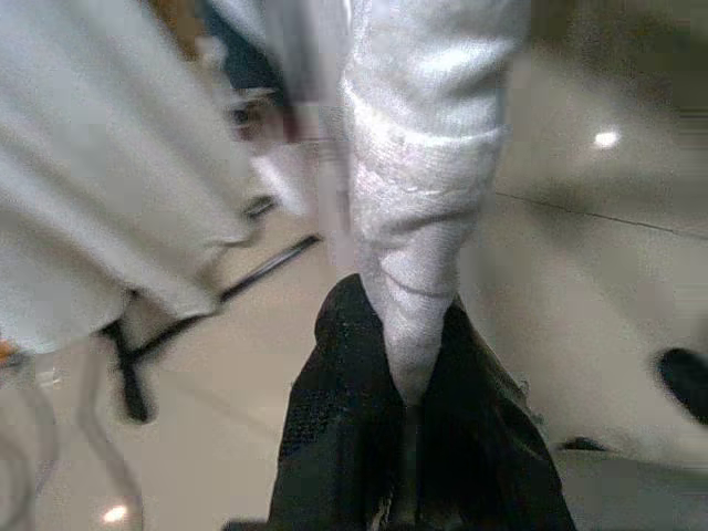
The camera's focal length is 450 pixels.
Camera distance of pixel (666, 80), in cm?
84.6 cm
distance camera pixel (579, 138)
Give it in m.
0.844 m
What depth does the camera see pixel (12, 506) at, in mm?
819 mm
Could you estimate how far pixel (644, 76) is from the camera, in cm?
85.4 cm
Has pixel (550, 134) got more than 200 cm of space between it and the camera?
no
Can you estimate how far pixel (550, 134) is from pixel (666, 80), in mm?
244 mm
